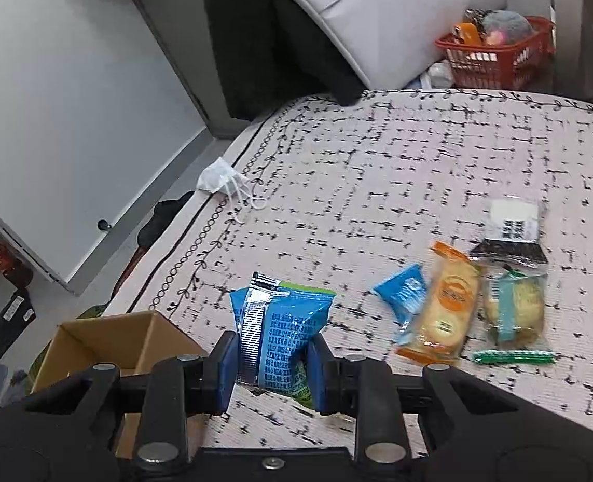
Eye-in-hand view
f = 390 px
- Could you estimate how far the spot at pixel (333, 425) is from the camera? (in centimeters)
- About 27.9cm from the camera.
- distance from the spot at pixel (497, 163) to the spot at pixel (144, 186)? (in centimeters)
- approx 140.6cm
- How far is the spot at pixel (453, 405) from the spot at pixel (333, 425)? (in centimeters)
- About 23.6cm, straight-line.
